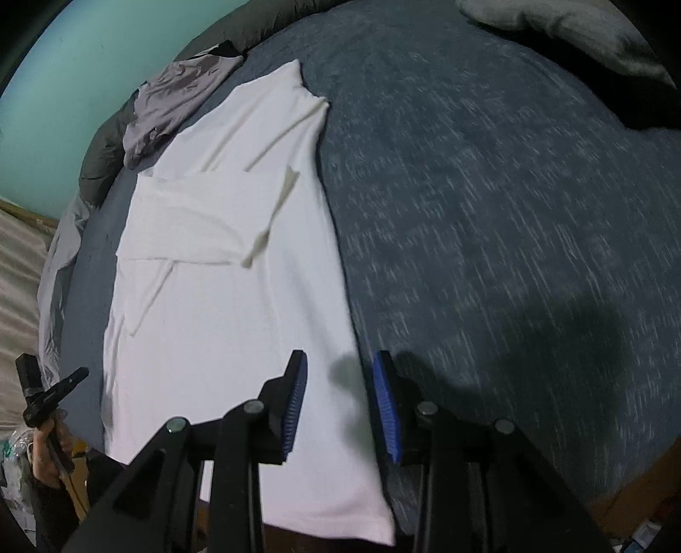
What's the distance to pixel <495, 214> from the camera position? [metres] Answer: 0.131 m
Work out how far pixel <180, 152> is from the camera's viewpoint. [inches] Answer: 16.0 in
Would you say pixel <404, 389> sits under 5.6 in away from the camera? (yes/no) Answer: yes
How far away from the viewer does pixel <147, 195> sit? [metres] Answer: 0.397 m
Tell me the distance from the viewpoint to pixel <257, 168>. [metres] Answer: 0.263 m
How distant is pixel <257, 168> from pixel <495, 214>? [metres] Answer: 0.246 m
